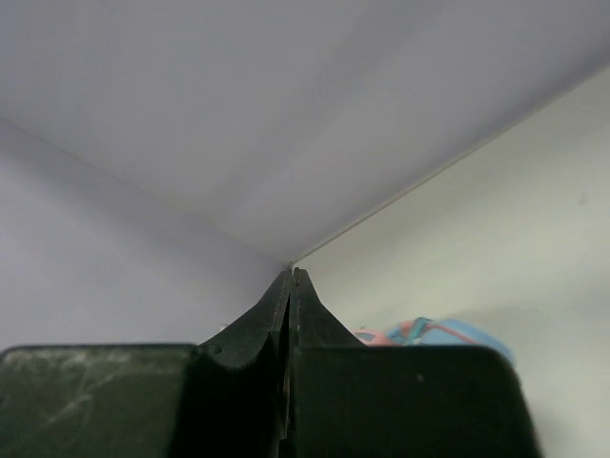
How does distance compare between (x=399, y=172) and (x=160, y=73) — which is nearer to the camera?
(x=160, y=73)

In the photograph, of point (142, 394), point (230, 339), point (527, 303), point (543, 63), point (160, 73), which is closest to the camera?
point (142, 394)

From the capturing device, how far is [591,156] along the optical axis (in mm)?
455

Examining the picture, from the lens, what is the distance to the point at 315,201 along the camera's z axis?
81.5 centimetres

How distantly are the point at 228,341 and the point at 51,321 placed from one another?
0.750m

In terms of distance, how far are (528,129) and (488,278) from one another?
24.2 centimetres

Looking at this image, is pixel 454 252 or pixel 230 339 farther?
pixel 454 252

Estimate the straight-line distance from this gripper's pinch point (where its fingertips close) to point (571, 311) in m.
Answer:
0.375

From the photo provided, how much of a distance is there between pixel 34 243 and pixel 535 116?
2.927 feet

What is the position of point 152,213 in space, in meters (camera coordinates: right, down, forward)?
(-0.362, -0.043, 0.877)

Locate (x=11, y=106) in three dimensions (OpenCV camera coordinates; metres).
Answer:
(-0.581, -0.247, 0.733)

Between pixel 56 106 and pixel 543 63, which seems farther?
pixel 56 106

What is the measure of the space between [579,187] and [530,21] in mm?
230

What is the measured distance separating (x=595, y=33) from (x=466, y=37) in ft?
0.523

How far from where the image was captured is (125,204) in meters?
0.848

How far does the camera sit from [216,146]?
2.408ft

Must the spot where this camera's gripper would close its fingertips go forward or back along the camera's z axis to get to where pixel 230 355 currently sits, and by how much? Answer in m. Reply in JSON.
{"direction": "back", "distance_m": 0.078}

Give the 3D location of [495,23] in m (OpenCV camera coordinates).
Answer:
(0.251, -0.278, 0.497)

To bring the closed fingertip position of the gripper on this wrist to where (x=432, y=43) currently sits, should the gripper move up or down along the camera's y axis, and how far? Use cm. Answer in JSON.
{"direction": "up", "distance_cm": 28.5}

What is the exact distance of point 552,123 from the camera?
1.724 feet

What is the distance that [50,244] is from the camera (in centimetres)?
72.2

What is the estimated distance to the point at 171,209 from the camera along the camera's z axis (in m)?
0.913

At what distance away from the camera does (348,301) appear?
2.364ft

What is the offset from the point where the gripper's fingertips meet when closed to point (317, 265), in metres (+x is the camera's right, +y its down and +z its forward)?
(0.031, 0.061, 0.741)

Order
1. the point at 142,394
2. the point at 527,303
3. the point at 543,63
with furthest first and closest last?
1. the point at 543,63
2. the point at 527,303
3. the point at 142,394

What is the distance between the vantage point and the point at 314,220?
864 mm

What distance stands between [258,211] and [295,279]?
740 millimetres
